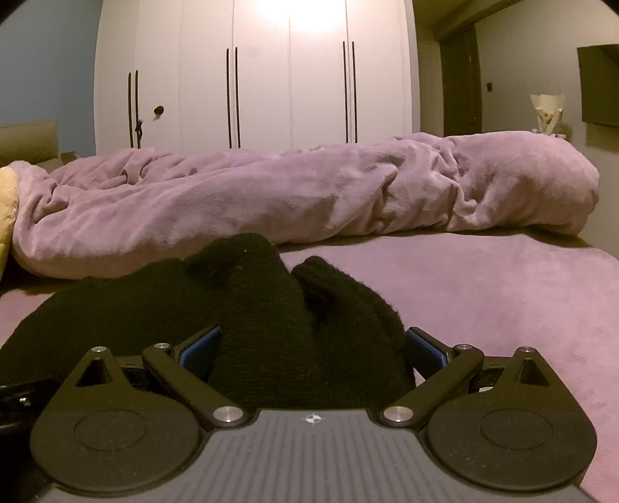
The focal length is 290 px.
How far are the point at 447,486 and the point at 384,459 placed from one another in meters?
0.013

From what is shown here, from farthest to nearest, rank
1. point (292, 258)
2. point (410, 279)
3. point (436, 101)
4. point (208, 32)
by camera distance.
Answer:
point (436, 101), point (208, 32), point (292, 258), point (410, 279)

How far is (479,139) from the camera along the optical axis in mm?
412

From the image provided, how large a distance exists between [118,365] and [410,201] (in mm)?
409

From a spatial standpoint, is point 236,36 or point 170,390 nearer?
point 170,390

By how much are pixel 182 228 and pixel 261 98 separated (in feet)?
5.610

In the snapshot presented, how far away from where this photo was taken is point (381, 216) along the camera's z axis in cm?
41.7

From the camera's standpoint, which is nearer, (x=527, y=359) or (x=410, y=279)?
(x=527, y=359)

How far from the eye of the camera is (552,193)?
1.081 feet

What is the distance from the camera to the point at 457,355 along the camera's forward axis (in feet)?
0.290

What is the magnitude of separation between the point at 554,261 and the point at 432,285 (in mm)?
210

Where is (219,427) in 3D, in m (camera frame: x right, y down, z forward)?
(-0.020, 0.035, 0.052)

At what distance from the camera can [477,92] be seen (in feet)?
7.393

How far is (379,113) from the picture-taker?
1.738m

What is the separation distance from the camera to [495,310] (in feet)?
0.720

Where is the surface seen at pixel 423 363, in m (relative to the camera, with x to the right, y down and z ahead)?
(0.045, 0.041, 0.107)

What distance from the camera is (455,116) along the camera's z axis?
110.64 inches

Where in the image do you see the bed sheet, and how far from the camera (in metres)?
[503,294], 0.240 metres
